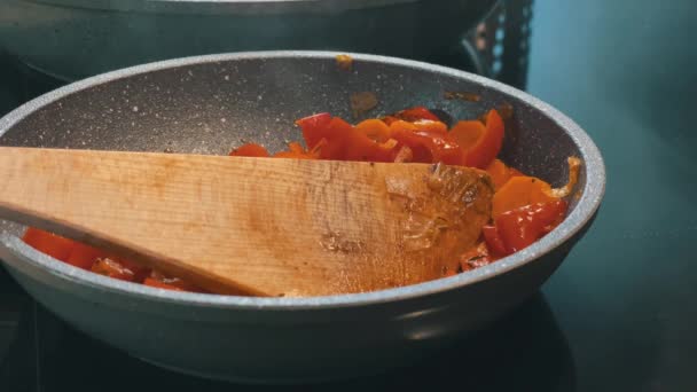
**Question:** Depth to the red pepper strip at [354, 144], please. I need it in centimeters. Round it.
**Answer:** roughly 54cm

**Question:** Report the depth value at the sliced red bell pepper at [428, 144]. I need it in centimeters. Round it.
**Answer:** roughly 54cm

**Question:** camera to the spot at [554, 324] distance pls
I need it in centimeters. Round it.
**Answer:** roughly 48cm

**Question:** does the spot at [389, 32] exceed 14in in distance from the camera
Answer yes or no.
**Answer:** yes

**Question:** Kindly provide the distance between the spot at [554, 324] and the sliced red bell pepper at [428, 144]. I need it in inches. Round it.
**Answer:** roughly 4in

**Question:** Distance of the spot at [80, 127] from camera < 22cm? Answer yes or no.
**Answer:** no

